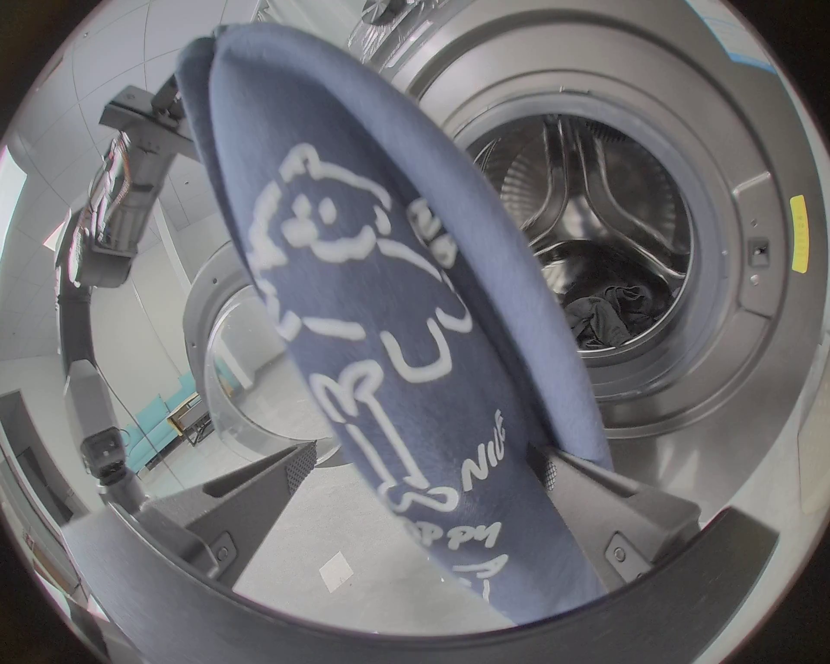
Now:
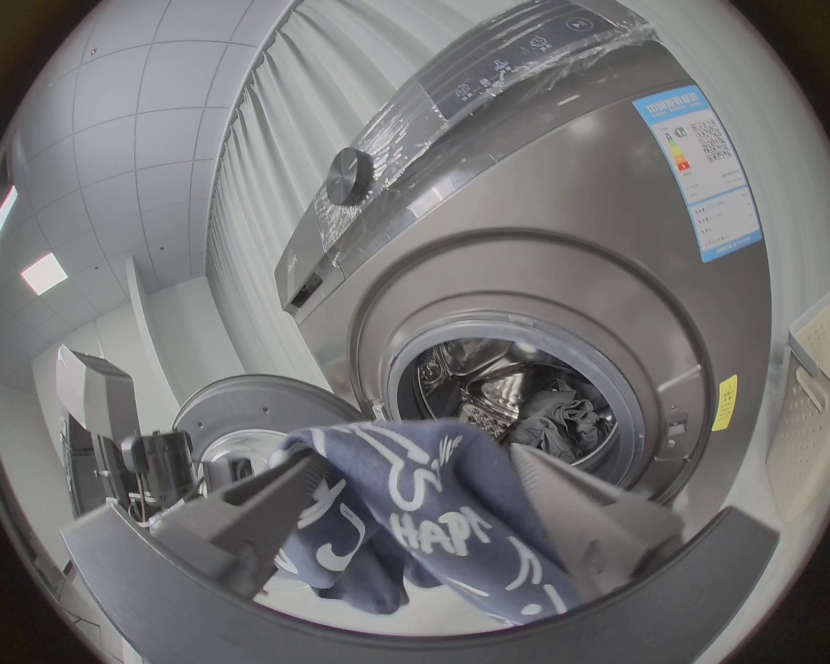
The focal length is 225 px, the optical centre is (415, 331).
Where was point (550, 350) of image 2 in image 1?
[611, 119]
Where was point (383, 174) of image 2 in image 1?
out of view
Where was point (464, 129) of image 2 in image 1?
out of view
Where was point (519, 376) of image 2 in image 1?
[565, 264]
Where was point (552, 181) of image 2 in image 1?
out of view
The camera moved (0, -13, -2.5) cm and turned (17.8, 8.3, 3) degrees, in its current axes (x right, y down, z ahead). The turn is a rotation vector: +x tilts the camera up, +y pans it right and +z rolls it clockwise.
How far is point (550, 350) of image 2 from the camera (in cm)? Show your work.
Same point in image 1: (611, 119)
Lens distortion: too large to triangulate
Depth ≈ 16.4 cm
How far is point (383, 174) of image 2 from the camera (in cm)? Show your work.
Same point in image 1: out of view, so can't triangulate
Depth ≈ 17.5 cm
